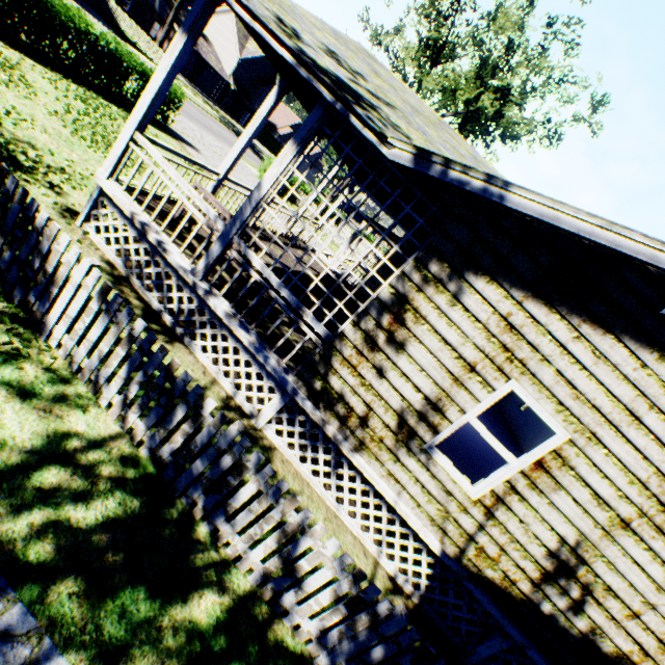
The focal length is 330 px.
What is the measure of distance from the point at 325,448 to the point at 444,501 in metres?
2.52

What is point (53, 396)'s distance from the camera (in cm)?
373

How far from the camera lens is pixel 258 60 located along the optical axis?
49.5 meters

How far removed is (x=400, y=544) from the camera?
6223 millimetres

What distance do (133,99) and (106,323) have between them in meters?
16.1

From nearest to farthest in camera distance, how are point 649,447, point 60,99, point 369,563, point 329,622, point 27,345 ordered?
1. point 329,622
2. point 27,345
3. point 649,447
4. point 369,563
5. point 60,99

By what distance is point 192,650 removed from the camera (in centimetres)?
302

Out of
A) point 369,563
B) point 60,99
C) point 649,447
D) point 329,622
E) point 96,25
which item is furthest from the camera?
point 96,25

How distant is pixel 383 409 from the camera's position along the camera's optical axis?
5.04m

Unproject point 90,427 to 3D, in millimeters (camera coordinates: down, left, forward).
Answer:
(1079, 2742, 3773)

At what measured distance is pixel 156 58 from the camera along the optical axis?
112 feet

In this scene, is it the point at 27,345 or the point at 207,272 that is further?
the point at 207,272

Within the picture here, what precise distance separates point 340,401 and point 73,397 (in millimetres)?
3434

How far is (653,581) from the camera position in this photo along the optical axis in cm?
436

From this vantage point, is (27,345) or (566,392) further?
(566,392)

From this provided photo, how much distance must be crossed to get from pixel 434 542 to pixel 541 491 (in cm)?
171

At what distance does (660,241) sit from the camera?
3340mm

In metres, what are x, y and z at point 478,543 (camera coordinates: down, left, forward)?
(3.14, -2.17, 4.94)

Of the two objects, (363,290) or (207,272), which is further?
(363,290)

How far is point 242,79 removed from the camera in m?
50.0

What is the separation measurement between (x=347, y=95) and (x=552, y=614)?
25.2 feet

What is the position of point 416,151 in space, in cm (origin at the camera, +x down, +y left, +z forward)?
(-209, -97, 384)

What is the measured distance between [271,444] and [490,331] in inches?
154
